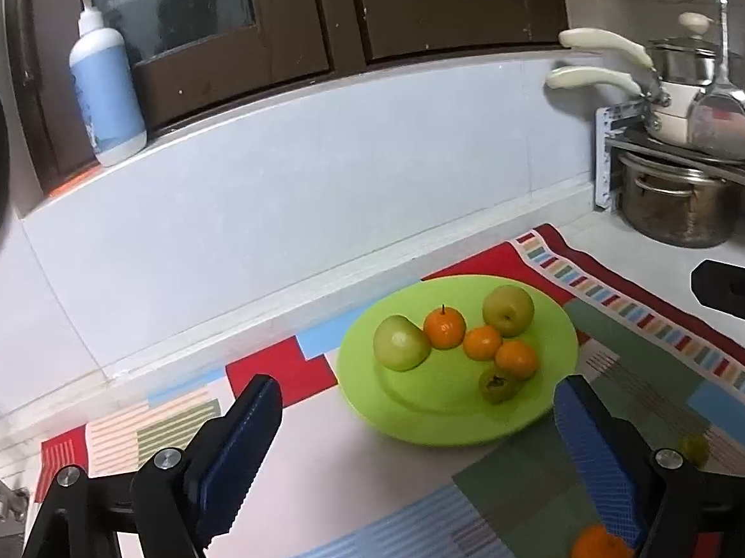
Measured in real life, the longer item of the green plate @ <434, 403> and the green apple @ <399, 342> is the green plate.
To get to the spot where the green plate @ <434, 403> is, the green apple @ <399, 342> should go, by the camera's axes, 30 mm right, 50 mm down and 15 mm back.
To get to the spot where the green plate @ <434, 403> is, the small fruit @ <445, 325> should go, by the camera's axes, 11 mm left, 62 mm down and 39 mm back.
